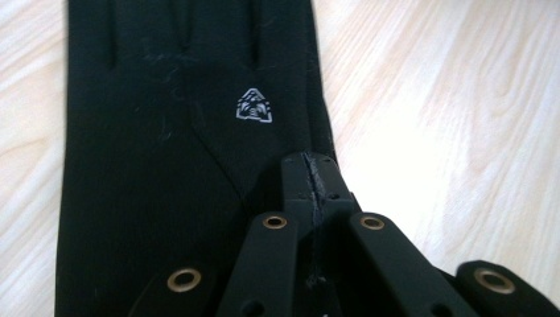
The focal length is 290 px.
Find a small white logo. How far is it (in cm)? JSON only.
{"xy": [255, 106], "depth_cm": 11.6}
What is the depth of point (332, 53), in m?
0.151
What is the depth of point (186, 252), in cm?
9.1
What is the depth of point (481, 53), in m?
0.167
